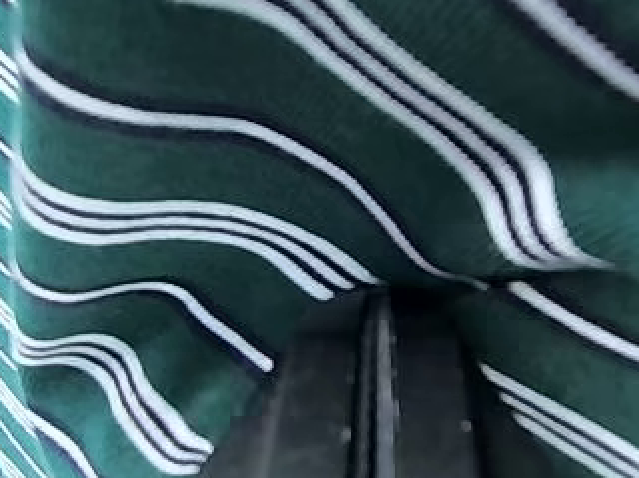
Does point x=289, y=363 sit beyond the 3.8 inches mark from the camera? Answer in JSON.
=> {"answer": false}
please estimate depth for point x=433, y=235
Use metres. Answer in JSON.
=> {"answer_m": 0.078}
